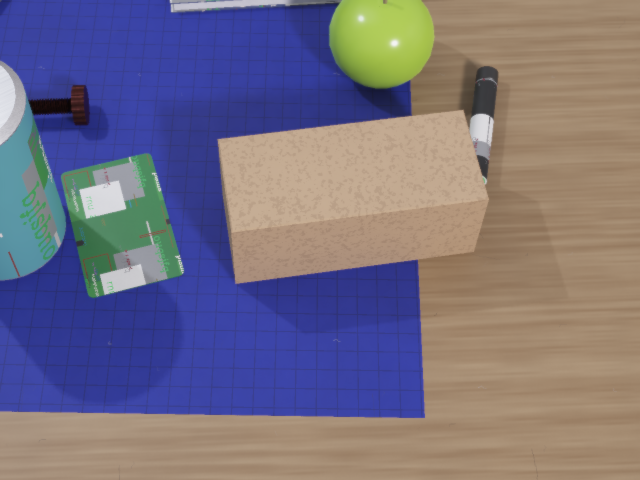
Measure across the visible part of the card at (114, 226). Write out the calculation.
Physical size ≈ 5.3 cm
Opposite edges: (75, 236), (167, 213)
Size in pixels = √((167 - 75)² + (236 - 213)²) = 95 px
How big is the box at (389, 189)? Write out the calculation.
Physical size ≈ 13.7 cm
Opposite edges: (225, 211), (482, 177)
Size in pixels = √((482 - 225)² + (211 - 177)²) = 259 px
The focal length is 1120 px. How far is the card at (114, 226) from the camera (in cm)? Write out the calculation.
Distance = focal length · physical size / size in pixels = 1120 · 5.3 / 95 = 62.5 cm
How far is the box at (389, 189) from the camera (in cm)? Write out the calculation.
Distance = focal length · physical size / size in pixels = 1120 · 13.7 / 259 = 59.2 cm
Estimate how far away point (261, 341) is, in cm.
60.6
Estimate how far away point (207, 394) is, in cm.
59.0
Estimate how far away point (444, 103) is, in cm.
69.2
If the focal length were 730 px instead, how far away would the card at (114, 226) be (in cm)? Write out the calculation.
Distance = focal length · physical size / size in pixels = 730 · 5.3 / 95 = 40.7 cm
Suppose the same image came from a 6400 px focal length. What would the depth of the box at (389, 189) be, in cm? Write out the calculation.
Distance = focal length · physical size / size in pixels = 6400 · 13.7 / 259 = 338.5 cm
